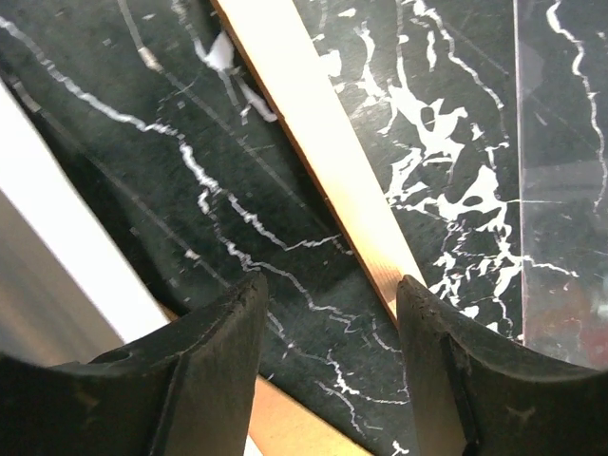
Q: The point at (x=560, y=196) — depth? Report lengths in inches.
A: about 7.0 inches
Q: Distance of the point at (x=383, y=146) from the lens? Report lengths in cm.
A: about 14.6 centimeters
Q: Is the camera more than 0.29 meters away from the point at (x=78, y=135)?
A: no
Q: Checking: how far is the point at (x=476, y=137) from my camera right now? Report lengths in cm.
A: about 15.4 centimeters
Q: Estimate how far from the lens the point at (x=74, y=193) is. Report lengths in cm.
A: about 12.3 centimeters
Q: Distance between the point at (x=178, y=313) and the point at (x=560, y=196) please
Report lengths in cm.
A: about 17.0 centimeters
